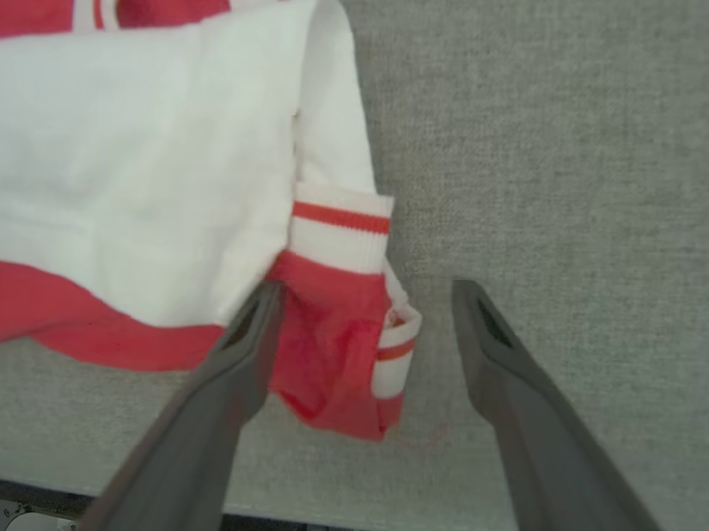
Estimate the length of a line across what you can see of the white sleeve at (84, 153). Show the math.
Actual size ≈ 6.2 cm
Edge pixels: (67, 34), (105, 300)
Size in the image = √((105 - 67)² + (300 - 34)²) = 269 px
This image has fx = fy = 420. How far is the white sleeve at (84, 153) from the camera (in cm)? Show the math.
Depth = focal length × actual size / size in the image = 420 × 6.2 / 269 = 9.7 cm
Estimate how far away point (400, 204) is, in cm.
10.5
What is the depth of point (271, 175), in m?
0.09
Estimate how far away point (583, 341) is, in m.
0.10
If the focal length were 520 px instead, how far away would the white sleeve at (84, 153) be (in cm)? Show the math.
Depth = focal length × actual size / size in the image = 520 × 6.2 / 269 = 12.0 cm
